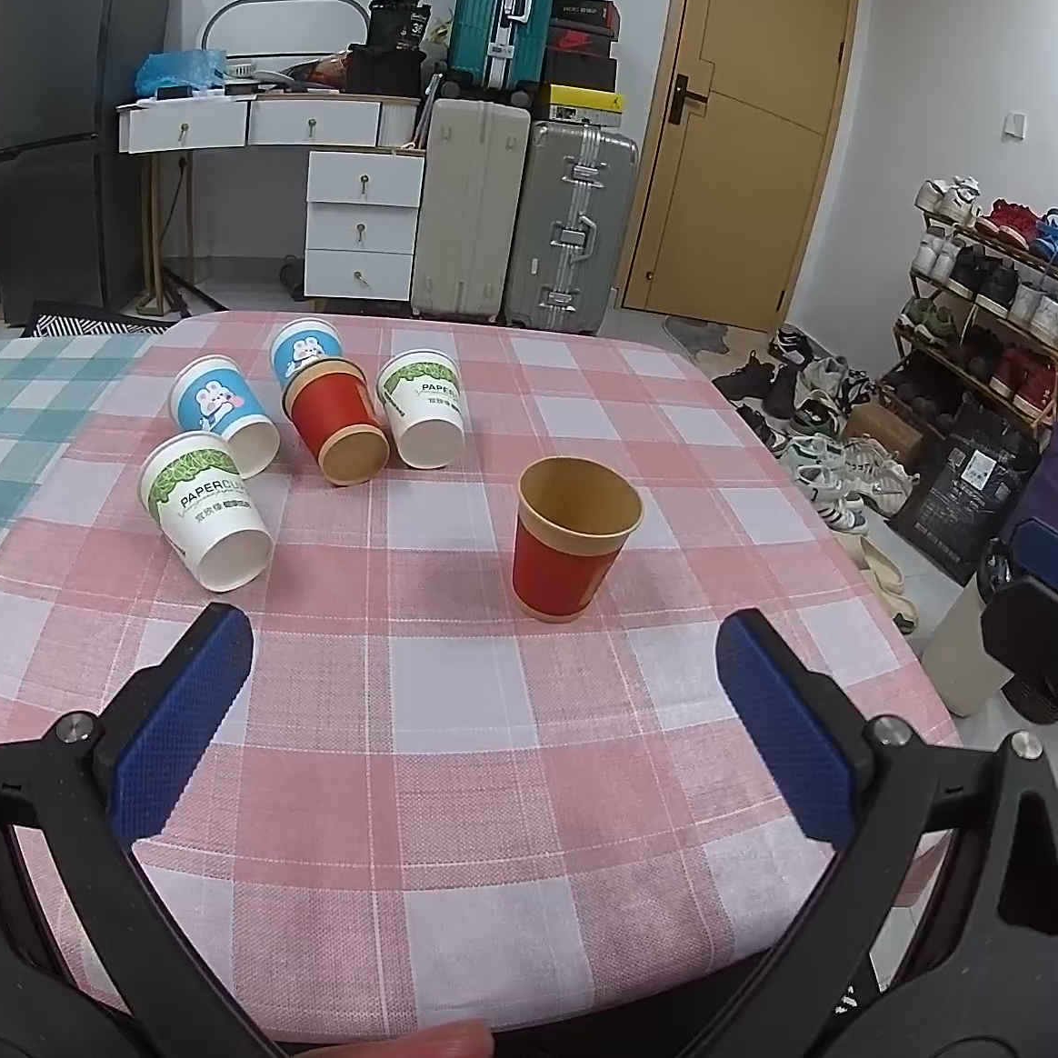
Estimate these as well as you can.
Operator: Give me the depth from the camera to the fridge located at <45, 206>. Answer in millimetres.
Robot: It's 1314 millimetres away.
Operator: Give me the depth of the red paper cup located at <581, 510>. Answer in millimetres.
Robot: It's 351 millimetres away.
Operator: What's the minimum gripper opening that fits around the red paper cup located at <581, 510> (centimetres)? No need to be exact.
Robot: 6 centimetres wide.
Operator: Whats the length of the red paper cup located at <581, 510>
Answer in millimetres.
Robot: 100 millimetres.
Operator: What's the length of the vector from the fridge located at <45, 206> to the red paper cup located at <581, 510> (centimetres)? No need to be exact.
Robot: Best guess: 200 centimetres.
